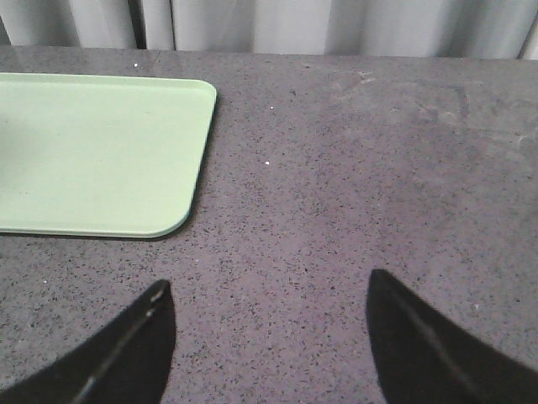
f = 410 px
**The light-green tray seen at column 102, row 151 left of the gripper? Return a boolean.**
True

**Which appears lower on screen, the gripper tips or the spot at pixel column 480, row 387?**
The spot at pixel column 480, row 387

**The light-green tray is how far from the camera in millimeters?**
~457 mm

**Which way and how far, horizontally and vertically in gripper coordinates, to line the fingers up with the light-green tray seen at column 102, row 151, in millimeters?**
Left by 186 mm, down by 48 mm

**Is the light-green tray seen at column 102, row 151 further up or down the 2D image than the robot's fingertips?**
Up

